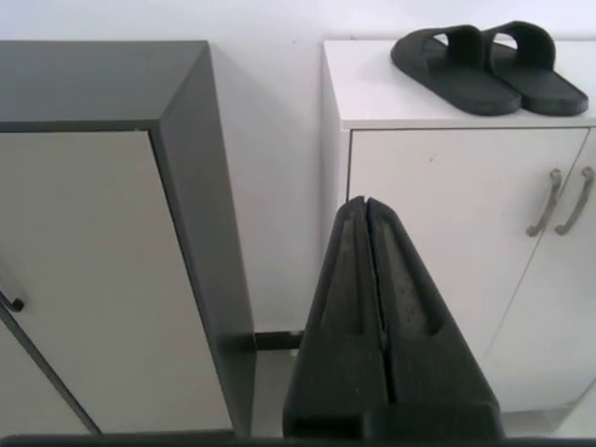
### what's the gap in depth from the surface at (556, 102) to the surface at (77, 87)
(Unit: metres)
0.057

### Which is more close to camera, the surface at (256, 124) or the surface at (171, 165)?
surface at (171, 165)

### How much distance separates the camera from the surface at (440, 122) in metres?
0.274

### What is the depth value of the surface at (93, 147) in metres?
0.287

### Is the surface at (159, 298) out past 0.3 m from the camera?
Yep.

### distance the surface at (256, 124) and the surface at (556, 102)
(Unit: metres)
0.326

